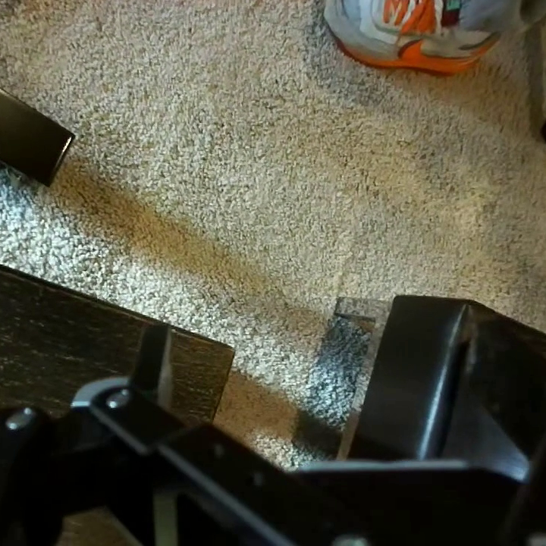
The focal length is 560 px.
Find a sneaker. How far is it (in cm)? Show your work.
Pixel: (393, 32)
Endpoints: (335, 37), (497, 37)
Size in the image = 497 - 335 = 162 px
Actual size: about 24.8 cm
Distance = focal length * actual size / size in the image = 560 * 24.8 / 162 = 85.7 cm
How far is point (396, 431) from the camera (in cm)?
67.6
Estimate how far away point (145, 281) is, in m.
0.815
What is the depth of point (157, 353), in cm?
13.6
